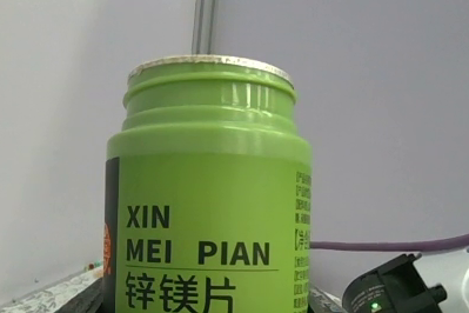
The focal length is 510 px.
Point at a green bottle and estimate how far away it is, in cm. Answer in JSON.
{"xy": [207, 167], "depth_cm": 9.9}
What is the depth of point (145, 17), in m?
0.83
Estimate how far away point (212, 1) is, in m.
0.91
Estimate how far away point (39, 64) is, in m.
0.71
